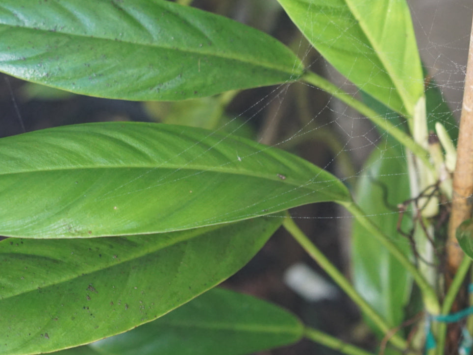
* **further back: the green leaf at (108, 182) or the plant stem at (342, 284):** the plant stem
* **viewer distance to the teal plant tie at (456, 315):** 30 centimeters
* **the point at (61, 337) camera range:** 24 centimeters
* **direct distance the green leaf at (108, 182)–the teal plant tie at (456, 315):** 17 centimeters
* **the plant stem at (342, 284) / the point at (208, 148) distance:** 11 centimeters
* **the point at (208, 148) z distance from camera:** 27 centimeters
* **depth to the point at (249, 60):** 29 centimeters
